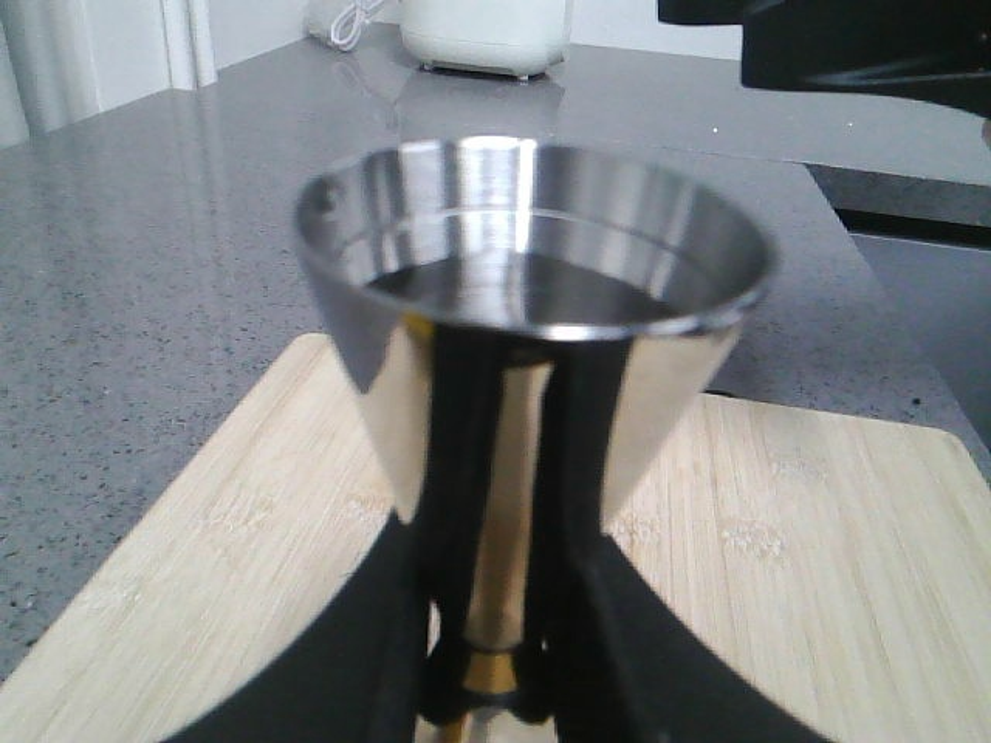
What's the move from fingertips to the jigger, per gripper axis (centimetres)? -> 0.5 centimetres to the right, 4.4 centimetres up and 1.0 centimetres back in the gripper frame.
